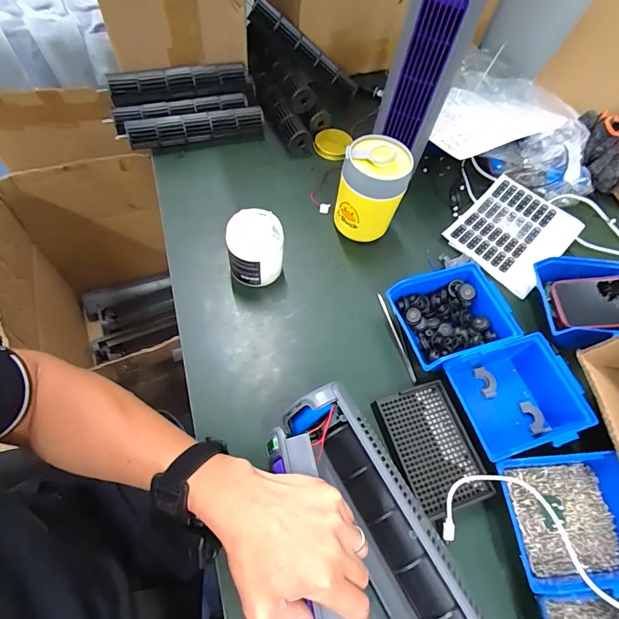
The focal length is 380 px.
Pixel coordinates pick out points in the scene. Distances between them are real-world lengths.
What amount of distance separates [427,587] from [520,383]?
282 millimetres

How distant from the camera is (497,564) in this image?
397 mm

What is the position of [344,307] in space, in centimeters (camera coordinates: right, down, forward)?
(4.9, -0.3, 53.8)

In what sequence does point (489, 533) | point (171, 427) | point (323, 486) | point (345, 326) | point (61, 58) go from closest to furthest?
point (323, 486) < point (171, 427) < point (489, 533) < point (345, 326) < point (61, 58)

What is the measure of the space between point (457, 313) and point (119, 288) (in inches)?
44.39

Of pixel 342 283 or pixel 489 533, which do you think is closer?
pixel 489 533

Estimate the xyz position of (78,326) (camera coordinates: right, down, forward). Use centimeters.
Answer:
(-74.6, 5.5, 122.2)

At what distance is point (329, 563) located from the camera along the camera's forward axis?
0.899ft

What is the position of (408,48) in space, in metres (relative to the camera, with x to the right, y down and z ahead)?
(0.128, -0.338, 0.490)

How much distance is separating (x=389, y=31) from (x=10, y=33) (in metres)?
0.978

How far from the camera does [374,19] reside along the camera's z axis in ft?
2.427

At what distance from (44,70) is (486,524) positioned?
4.783 ft

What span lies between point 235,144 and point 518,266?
525 mm

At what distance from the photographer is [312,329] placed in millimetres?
514

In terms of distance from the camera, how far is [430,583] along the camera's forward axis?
1.105ft

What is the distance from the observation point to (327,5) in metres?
0.697

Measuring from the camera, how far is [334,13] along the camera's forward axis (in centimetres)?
71.3

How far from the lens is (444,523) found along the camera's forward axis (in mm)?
397

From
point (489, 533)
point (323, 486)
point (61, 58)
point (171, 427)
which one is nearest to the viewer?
point (323, 486)

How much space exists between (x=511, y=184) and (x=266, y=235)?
0.455m

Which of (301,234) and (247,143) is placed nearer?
(301,234)

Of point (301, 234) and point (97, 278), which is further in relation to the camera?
point (97, 278)

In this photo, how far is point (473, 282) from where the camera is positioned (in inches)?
20.16
